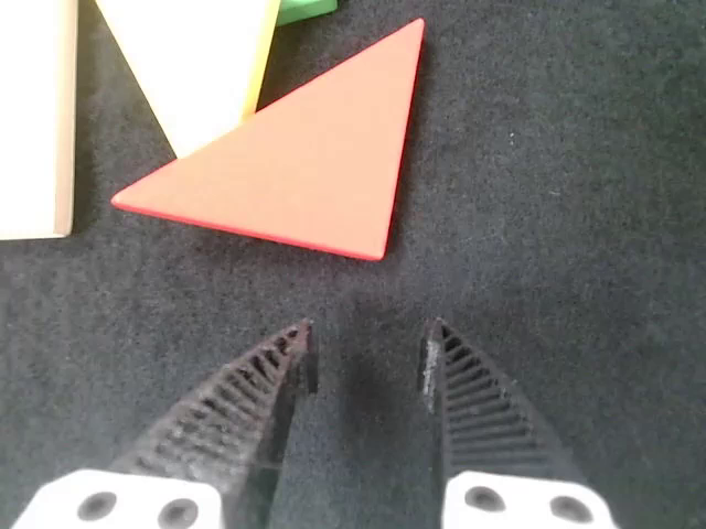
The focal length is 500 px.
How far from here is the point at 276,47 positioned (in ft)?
0.482

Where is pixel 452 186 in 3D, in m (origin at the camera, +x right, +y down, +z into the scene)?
(0.030, -0.020, 0.141)

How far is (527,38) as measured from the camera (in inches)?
5.49

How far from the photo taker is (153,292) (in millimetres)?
145

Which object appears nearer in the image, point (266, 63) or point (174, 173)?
point (174, 173)

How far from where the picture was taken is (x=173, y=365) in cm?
14.3

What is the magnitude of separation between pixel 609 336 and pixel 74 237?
15.4cm

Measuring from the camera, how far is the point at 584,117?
0.455 ft

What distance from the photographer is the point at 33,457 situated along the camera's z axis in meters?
0.144

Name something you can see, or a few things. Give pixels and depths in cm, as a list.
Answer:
- red triangle (305, 161): 13.1 cm

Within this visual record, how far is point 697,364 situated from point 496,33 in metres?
0.105

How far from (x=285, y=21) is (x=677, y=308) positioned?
0.138 m

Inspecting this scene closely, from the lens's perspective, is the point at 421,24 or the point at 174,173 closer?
the point at 174,173

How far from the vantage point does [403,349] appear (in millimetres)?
139

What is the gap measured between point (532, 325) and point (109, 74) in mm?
142

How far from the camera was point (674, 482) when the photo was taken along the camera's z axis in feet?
0.433

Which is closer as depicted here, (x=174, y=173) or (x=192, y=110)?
(x=174, y=173)

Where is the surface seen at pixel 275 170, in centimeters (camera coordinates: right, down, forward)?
(-1.8, -2.2, 12.8)
